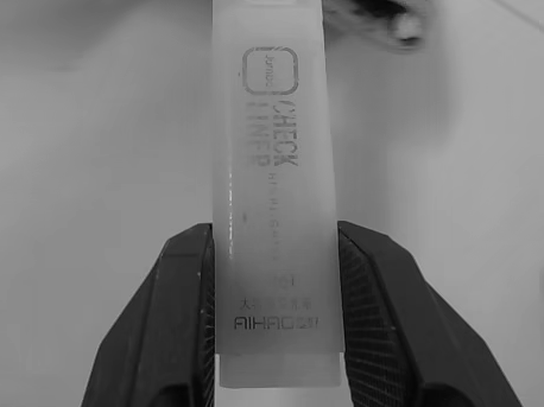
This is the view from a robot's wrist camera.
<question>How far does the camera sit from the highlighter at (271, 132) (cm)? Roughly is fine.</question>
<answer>About 9 cm</answer>
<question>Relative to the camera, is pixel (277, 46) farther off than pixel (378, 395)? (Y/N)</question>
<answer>Y</answer>
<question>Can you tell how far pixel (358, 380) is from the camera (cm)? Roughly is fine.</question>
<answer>About 8 cm</answer>
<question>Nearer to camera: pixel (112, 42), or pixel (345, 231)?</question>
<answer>Pixel (345, 231)</answer>
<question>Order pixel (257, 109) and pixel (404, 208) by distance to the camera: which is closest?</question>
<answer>Pixel (257, 109)</answer>
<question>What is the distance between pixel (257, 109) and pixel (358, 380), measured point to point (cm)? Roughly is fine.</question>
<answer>About 5 cm</answer>
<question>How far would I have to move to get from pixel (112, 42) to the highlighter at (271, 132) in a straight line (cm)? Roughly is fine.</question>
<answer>About 13 cm</answer>
